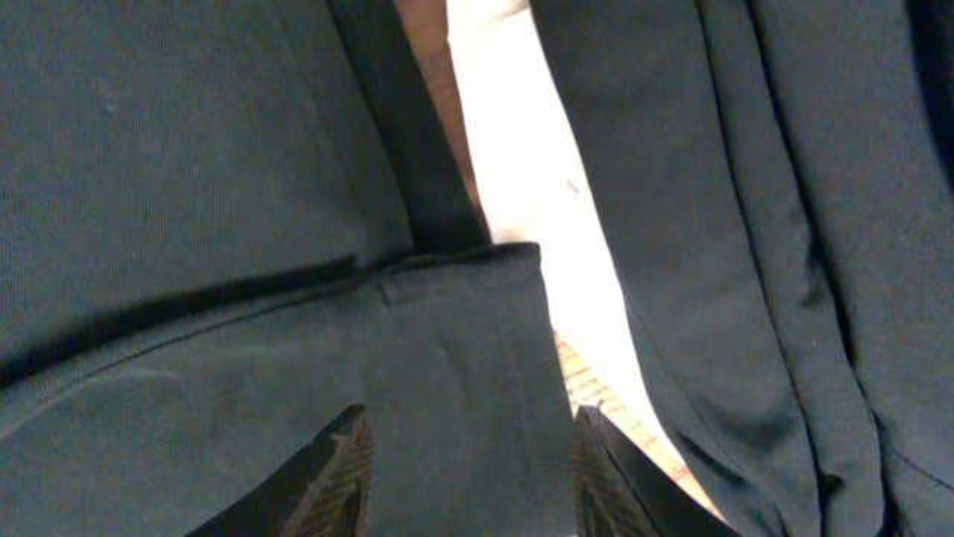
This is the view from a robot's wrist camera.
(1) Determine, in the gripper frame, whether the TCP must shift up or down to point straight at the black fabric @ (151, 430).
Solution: down
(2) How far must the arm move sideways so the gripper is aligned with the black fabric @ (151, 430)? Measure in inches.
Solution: 4.3 left
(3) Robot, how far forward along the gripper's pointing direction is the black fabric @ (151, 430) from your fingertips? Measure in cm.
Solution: 5.2
